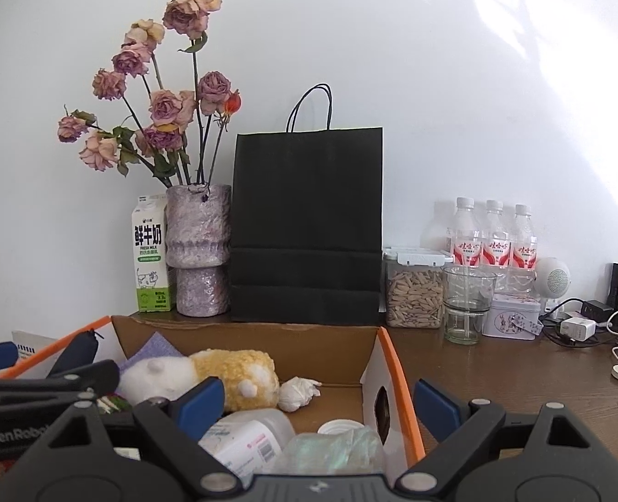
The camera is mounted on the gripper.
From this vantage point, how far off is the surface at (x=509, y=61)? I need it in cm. 55.8 cm
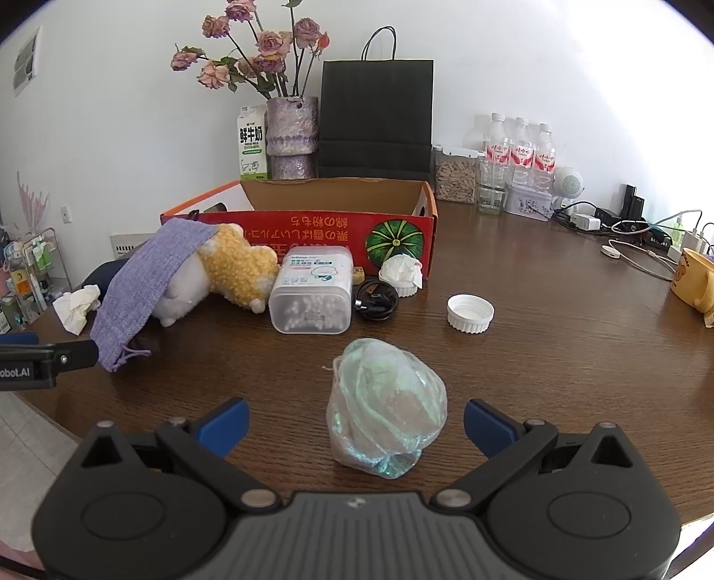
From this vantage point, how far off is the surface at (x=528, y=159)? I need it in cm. 64.6 cm
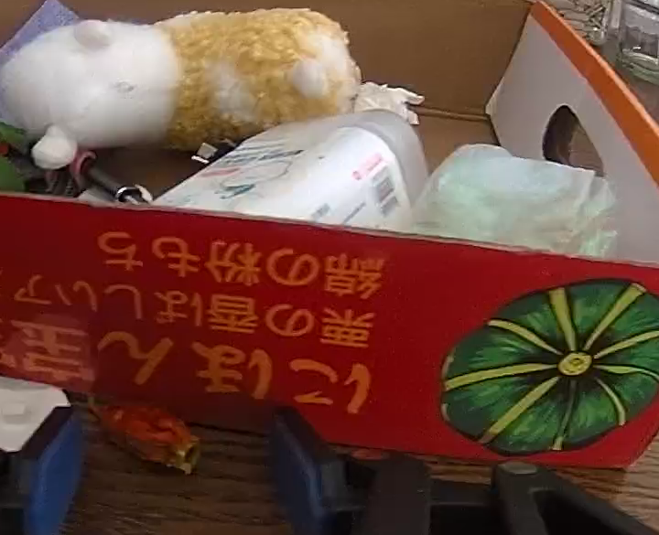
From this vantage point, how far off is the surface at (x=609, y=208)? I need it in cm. 17.8 cm
